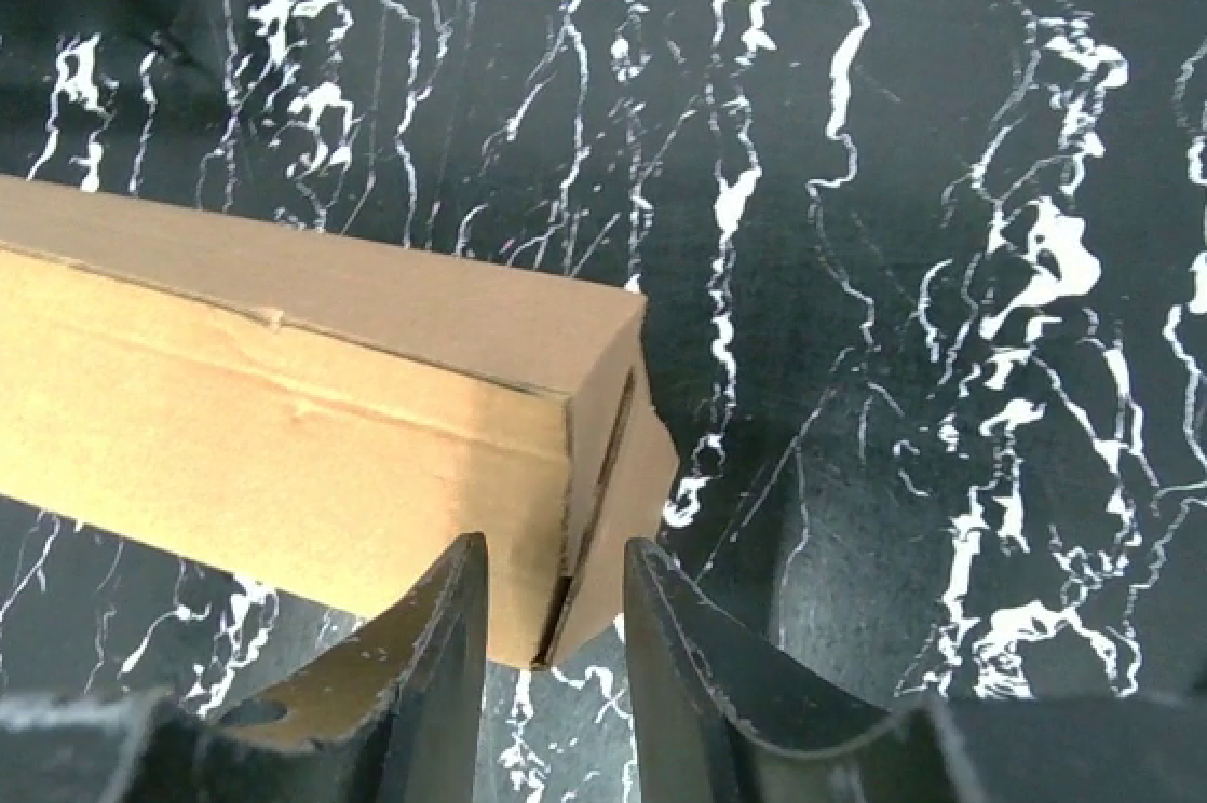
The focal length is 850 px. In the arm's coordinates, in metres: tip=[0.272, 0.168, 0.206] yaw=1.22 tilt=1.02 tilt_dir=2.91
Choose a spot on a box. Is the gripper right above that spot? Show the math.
Box: at (275, 404)
Where the gripper would land: (566, 558)
Offset right in the picture ≈ -0.057 m
Offset up in the picture ≈ 0.031 m
Picture right, in the arm's axes = (cos(yaw), sin(yaw)) = (cos(1.22), sin(1.22)) = (0.344, 0.939)
Picture up, in the arm's axes = (-sin(yaw), cos(yaw)) = (-0.939, 0.344)
Move = offset right × picture right + offset up × picture up = -0.057 × (0.344, 0.939) + 0.031 × (-0.939, 0.344) = (-0.049, -0.043) m
Goal = tip + move = (0.272, 0.168) + (-0.049, -0.043) = (0.223, 0.125) m
Length of the move = √((-0.049)² + (-0.043)²) = 0.065 m
Lined up (within 0.02 m)? 0.065 ≥ 0.02, so no
